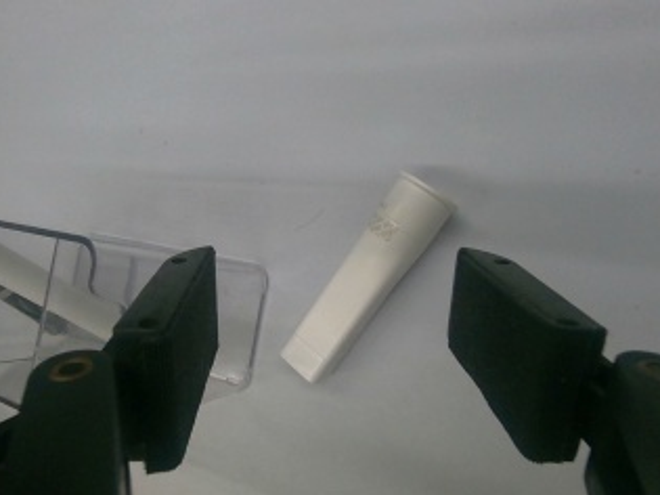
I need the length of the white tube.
Measured along its longest side, the white tube is about 8.7 centimeters.
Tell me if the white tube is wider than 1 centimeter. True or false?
true
